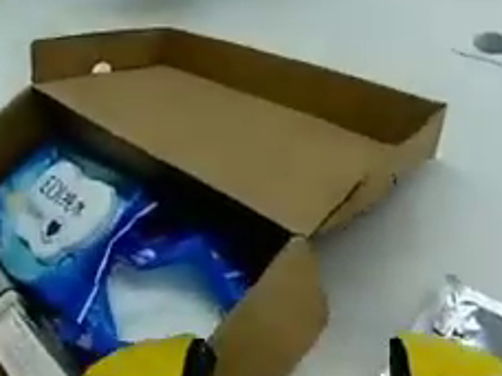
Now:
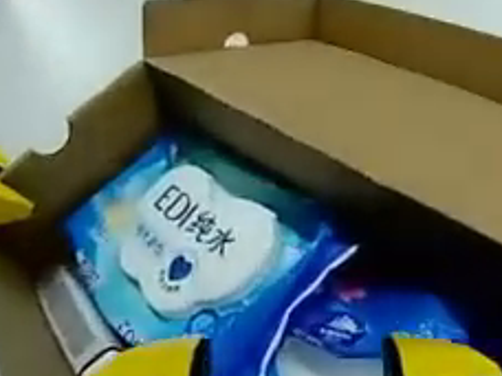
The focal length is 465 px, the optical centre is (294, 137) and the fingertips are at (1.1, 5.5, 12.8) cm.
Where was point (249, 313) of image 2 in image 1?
[92, 251]
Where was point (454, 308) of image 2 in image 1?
[212, 240]
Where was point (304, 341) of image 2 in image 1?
[120, 263]
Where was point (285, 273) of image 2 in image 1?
[114, 224]
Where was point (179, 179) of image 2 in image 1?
[57, 171]
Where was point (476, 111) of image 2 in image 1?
[265, 114]
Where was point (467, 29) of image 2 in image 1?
[272, 54]
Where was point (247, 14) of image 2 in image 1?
[111, 47]
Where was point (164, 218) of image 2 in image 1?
[45, 198]
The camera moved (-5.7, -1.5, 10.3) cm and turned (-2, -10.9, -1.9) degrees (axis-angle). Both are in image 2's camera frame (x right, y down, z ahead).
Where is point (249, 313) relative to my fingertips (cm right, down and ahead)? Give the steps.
Same point in image 1: (92, 251)
Lens distortion: large, but it mostly cancels out here
With the camera's turn undone = (92, 251) rotated by (2, 10.9, 1.9) degrees = (188, 223)
Parallax in y = 223 − 313 = -90 px
Pixels from centre = 223 − 137 = 86 px
Depth = (focal length × move down − pixels from centre × move ahead) / parallax = (465 × (-1.5) − 86 × 10.3) / (-90) = (-697.5 − 885.8) / (-90) = -1583.3 / (-90) = 17.6 cm
Right of the camera ≈ -1.8 cm
Down from the camera ≈ 7.0 cm
From the fingertips = (right, down, depth) − fingertips = (-1.8, 7.0, 17.6) − (1.1, 5.5, 12.8) = (-2.9, 1.5, 4.8) cm
Between the fingers? no
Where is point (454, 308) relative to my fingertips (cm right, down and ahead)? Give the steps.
Same point in image 1: (212, 240)
Lens distortion: too large to triangulate
Depth by eye ≈ 15.1 cm
Right of the camera ≈ 5.7 cm
Down from the camera ≈ 6.1 cm
From the fingertips = (right, down, depth) − fingertips = (5.7, 6.1, 15.1) − (1.1, 5.5, 12.8) = (4.6, 0.6, 2.3) cm
Between the fingers? no
